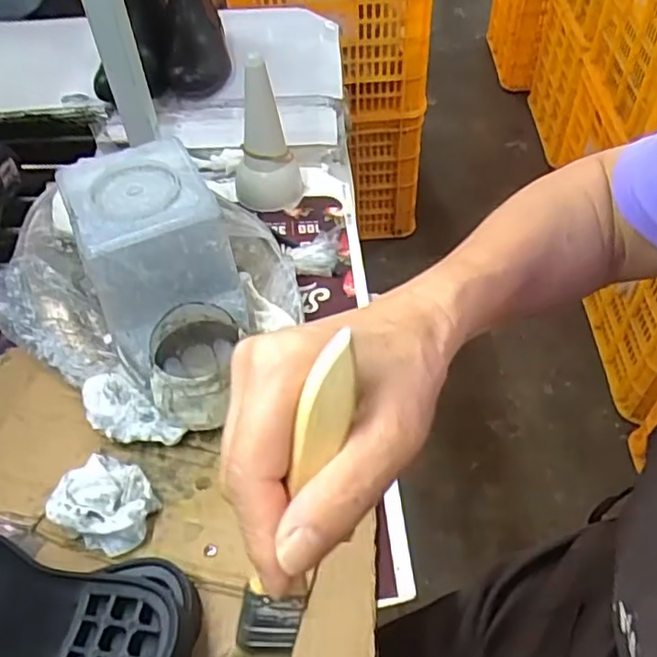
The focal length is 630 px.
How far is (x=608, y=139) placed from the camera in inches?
56.20

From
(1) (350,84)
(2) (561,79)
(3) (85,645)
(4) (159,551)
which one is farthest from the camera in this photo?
(2) (561,79)

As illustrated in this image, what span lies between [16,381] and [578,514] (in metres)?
1.109

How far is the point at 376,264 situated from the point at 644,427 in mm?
735

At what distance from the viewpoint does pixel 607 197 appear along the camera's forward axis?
0.346m

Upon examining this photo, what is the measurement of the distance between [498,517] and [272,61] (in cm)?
92.5

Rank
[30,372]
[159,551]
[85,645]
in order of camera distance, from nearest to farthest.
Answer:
[85,645], [159,551], [30,372]

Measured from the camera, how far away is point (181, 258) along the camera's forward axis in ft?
1.445

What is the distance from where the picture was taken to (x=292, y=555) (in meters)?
0.195

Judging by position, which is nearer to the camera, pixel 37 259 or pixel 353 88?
pixel 37 259

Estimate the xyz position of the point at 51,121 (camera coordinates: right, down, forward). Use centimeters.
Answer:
(-35.7, -26.7, 80.8)

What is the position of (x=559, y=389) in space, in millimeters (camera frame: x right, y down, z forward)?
(530, 140, 1435)

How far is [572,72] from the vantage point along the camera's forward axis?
1664 mm

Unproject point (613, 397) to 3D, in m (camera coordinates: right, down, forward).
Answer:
(0.638, 0.155, 1.400)

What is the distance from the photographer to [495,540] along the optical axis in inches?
46.49

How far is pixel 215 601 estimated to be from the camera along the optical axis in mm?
388

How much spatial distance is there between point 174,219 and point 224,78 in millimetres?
464

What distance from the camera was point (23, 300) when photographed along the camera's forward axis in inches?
20.39

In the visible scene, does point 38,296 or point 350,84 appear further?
point 350,84

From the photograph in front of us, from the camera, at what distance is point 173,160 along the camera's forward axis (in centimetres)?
46.7

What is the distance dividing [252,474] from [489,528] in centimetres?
111.0

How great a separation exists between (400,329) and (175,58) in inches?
31.12

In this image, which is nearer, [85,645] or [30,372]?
[85,645]
